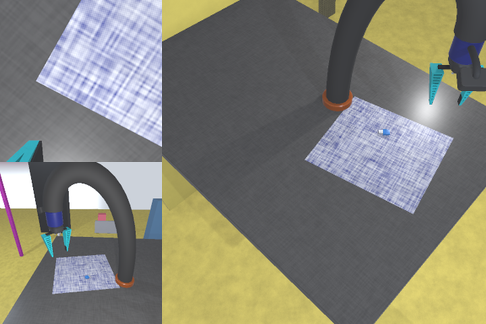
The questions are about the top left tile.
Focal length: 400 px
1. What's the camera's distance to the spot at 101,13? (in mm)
The spot at 101,13 sits about 330 mm away.
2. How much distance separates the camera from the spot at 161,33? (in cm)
Somewhere near 33.0 cm.
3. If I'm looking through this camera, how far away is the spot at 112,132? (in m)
The camera is 0.371 m from the spot at 112,132.
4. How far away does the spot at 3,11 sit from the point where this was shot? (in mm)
Around 340 mm.
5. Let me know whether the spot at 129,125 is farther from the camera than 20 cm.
Yes.
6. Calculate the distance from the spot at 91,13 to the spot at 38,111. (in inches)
4.1 in or so.
